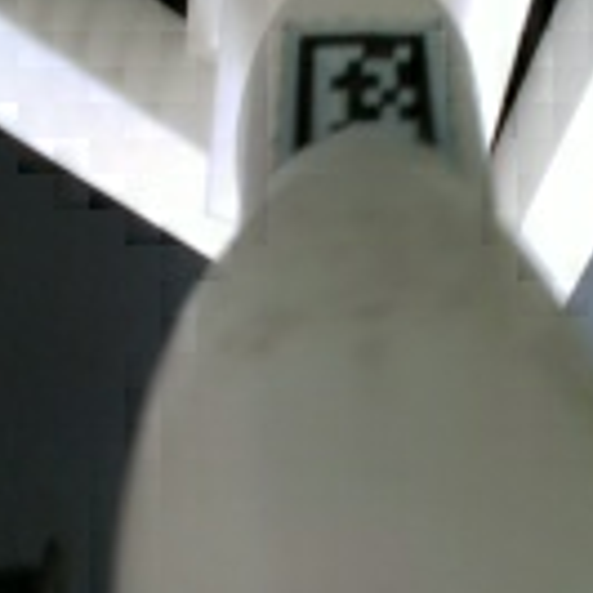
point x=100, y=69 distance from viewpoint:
19 cm
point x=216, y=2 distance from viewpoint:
19 cm
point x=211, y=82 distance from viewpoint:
20 cm
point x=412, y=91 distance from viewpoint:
8 cm
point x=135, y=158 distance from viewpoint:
19 cm
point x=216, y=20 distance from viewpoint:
19 cm
